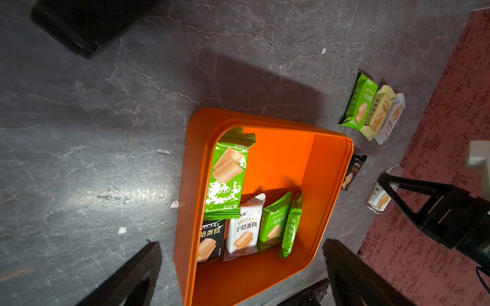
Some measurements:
Q: Which of the two gets the smaller horizontal pixel coordinate, the white packet @ [395, 111] or the cream packet @ [242, 237]?
A: the cream packet
Q: If a portrait-mode effect kept the foreground crisp and blurred the background, which of the cream packet @ [242, 237] or the white packet @ [395, 111] would end up sharper?
A: the cream packet
Q: To put the cream packet @ [242, 237] on the opposite side of the white packet @ [395, 111] in the camera's view, should it be moved right or left?
A: right
Q: Which way, left or right, would I slide the gripper in a photo edit to move it away from the green packet @ [274, 215]?
A: left
